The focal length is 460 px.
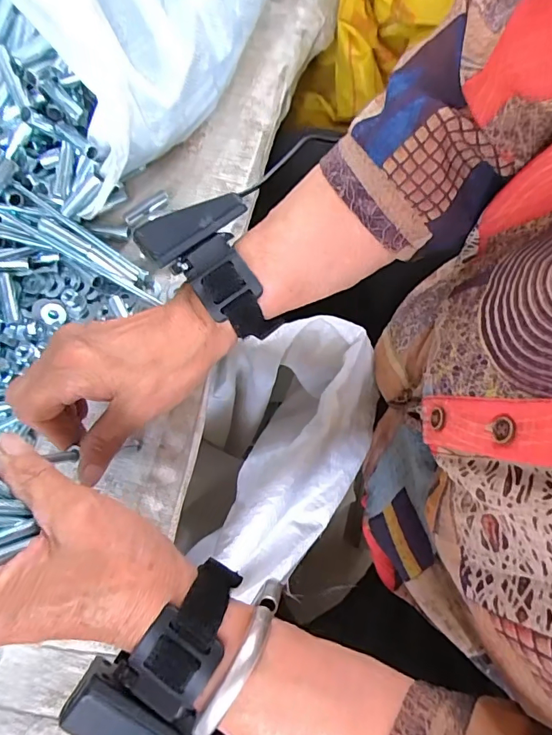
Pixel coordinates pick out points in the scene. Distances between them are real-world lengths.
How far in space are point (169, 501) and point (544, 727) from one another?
259 millimetres

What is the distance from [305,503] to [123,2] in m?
0.415

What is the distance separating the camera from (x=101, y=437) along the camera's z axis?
27.6 centimetres

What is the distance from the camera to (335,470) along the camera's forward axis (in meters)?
0.415

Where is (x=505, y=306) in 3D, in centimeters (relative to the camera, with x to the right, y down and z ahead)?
(11.4, -3.0, 22.9)

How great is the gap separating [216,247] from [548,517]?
0.748 ft

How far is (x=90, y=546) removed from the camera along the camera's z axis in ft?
0.679

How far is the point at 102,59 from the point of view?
290 mm

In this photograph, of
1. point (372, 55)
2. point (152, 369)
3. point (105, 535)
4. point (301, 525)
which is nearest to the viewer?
point (105, 535)

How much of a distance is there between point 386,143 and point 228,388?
0.286 metres

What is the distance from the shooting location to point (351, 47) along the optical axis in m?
0.489

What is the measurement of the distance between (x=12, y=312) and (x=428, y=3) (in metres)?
0.440

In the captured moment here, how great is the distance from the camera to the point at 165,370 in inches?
10.47

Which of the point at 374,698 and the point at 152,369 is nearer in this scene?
the point at 374,698

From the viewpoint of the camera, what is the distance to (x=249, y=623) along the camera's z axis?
222 millimetres

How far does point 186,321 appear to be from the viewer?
0.275 metres

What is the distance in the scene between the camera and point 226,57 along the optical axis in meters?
0.376

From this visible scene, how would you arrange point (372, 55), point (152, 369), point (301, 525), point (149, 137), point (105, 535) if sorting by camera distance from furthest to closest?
1. point (372, 55)
2. point (301, 525)
3. point (149, 137)
4. point (152, 369)
5. point (105, 535)

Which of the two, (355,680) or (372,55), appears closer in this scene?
(355,680)

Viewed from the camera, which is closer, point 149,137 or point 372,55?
point 149,137

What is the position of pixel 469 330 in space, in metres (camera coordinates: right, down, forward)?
(0.104, -0.020, 0.247)

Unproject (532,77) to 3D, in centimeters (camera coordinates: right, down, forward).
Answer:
(11.5, -13.0, 20.6)

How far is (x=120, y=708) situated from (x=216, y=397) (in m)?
0.285
